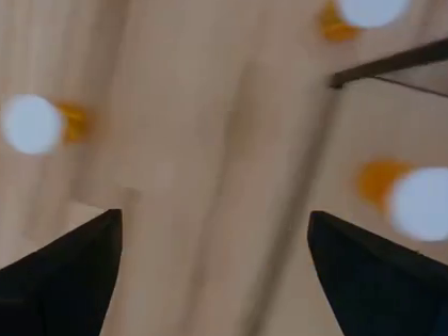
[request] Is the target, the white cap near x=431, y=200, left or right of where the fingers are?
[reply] right
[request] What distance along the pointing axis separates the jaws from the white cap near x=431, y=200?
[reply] 3.6 inches
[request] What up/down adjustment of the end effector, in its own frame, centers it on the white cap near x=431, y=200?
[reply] 1.3 inches down
